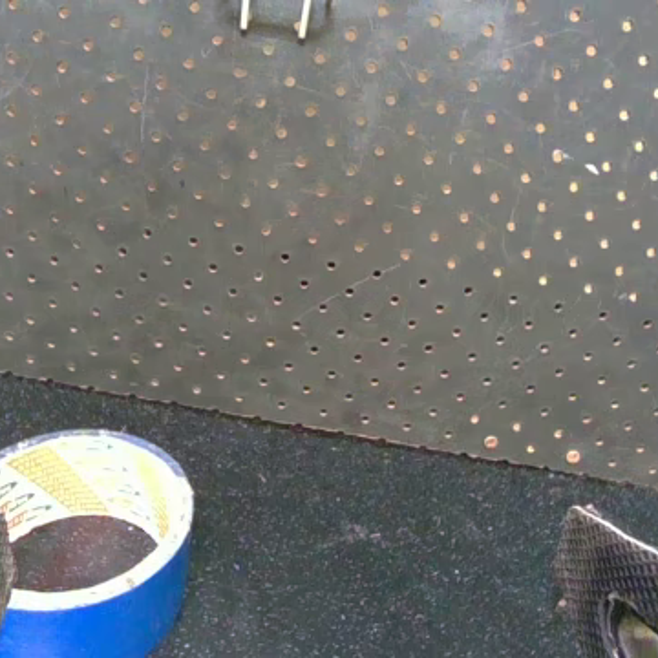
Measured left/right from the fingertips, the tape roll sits 0.10m to the left.
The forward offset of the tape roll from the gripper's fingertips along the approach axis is 0.13m.
